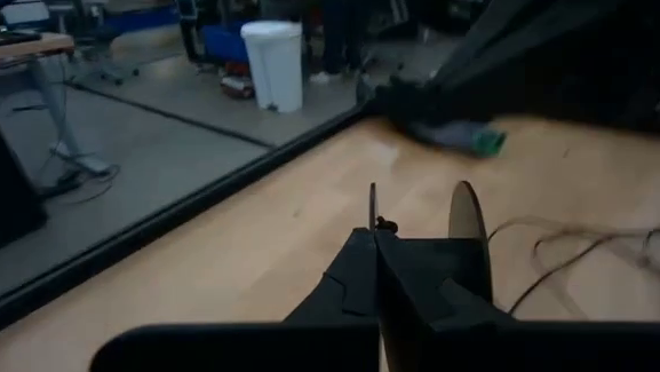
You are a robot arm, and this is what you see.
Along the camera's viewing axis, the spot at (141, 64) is 416.3cm out.
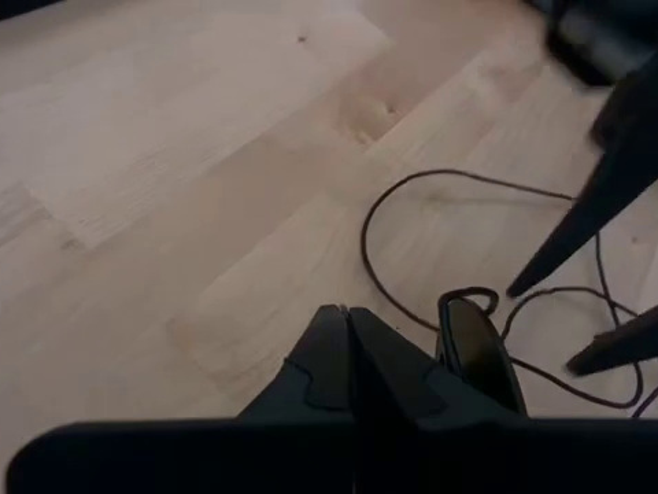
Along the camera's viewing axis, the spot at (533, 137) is 30.5cm out.
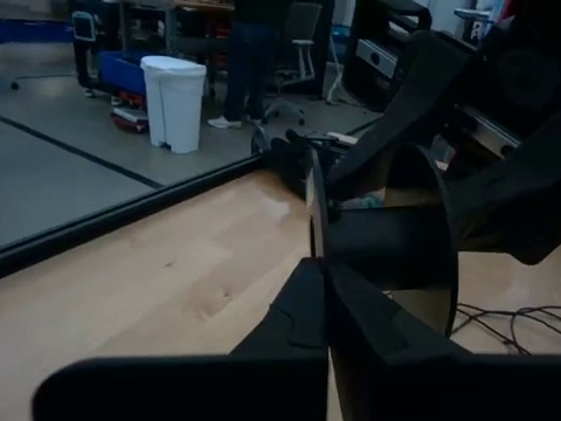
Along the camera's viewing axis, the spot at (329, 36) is 353.5cm out.
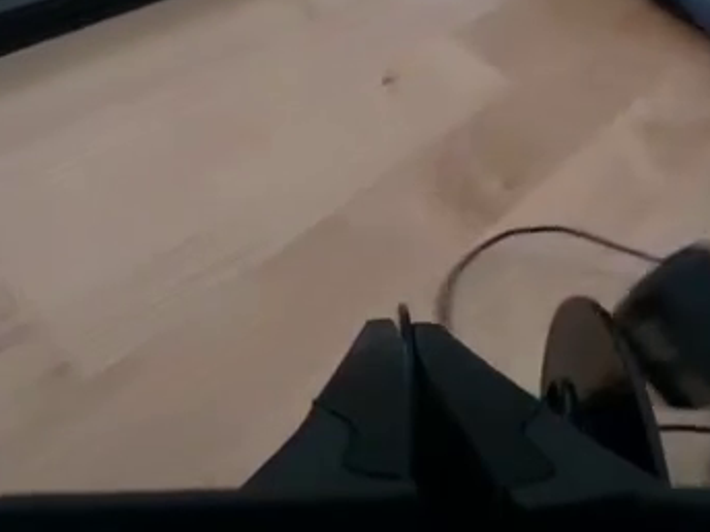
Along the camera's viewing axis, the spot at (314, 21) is 31.1cm out.
